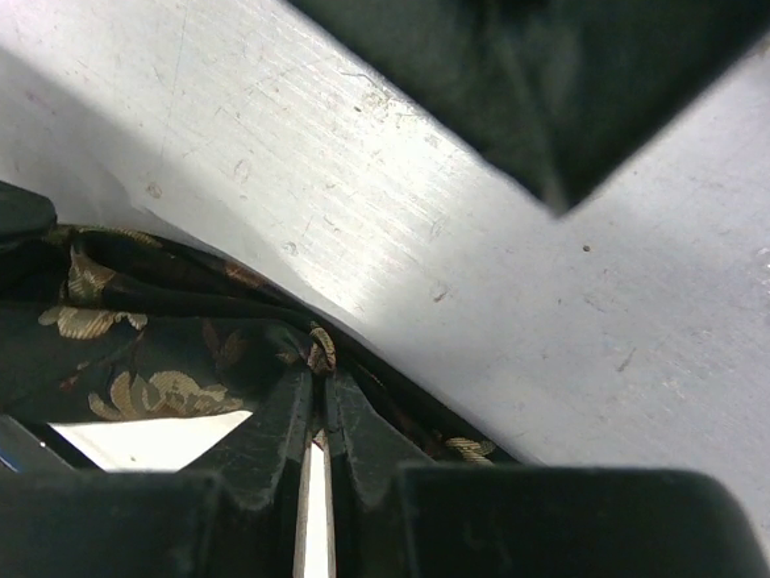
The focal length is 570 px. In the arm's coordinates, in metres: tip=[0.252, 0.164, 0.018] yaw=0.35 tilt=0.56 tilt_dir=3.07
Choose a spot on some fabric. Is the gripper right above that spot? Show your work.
Fabric: pixel (117, 327)
Spot straight below the gripper: (331, 358)
Offset right in the picture: about -0.037 m
Offset up in the picture: about 0.022 m
Picture right, in the arm's axes = (cos(yaw), sin(yaw)) = (cos(0.35), sin(0.35)) = (0.939, 0.343)
Picture up, in the arm's axes = (-sin(yaw), cos(yaw)) = (-0.343, 0.939)
Move = offset right * picture right + offset up * picture up = -0.037 * (0.939, 0.343) + 0.022 * (-0.343, 0.939) = (-0.042, 0.008) m
New position = tip + move = (0.252, 0.164) + (-0.042, 0.008) = (0.210, 0.172) m
Distance to move = sqrt((-0.042)^2 + 0.008^2) = 0.043 m
Lined up (within 0.02 m)? 0.043 >= 0.02, so no
